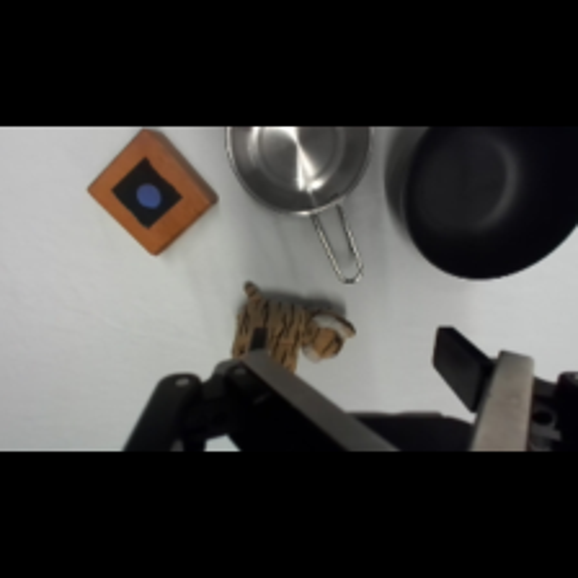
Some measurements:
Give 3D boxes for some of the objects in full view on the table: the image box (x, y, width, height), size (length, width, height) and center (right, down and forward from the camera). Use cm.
- brown toy tiger: [232, 284, 124, 88], [12.5, 6.5, 6.4], [0.4, 4.6, 36.3] cm

